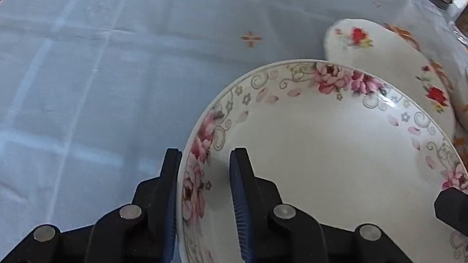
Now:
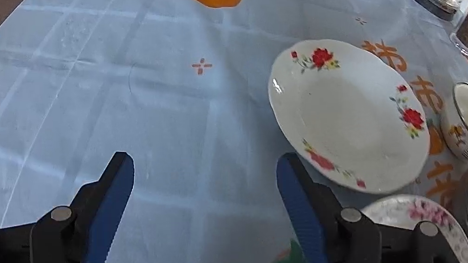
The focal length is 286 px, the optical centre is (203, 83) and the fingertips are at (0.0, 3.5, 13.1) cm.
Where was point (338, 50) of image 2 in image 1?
[371, 30]
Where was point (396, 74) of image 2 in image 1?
[421, 56]
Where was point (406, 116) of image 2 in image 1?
[432, 94]
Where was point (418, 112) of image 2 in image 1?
[440, 90]
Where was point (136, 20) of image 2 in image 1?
out of view
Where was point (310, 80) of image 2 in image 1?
[353, 58]
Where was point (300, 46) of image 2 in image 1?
[341, 24]
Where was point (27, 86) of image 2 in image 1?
[54, 59]
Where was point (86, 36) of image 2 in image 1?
[118, 4]
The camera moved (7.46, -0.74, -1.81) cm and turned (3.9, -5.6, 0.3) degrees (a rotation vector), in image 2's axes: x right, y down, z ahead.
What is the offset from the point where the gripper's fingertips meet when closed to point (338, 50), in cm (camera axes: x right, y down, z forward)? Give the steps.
In image 1: (371, 30)
Lens distortion: too large to triangulate
Estimated depth ~ 29.1 cm
Right of the camera ~ 14.9 cm
Down from the camera ~ -3.7 cm
From the fingertips = (right, down, depth) - fingertips = (14.9, -3.7, 29.1) - (0.0, 3.5, 13.1) = (14.9, -7.2, 16.0) cm
Between the fingers? no
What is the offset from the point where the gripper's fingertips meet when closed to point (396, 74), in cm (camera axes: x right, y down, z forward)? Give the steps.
In image 1: (421, 56)
Lens distortion: too large to triangulate
Estimated depth ~ 26.8 cm
Right of the camera ~ 21.6 cm
Down from the camera ~ -1.0 cm
From the fingertips = (right, down, depth) - fingertips = (21.6, -1.0, 26.8) - (0.0, 3.5, 13.1) = (21.6, -4.5, 13.7) cm
Between the fingers? no
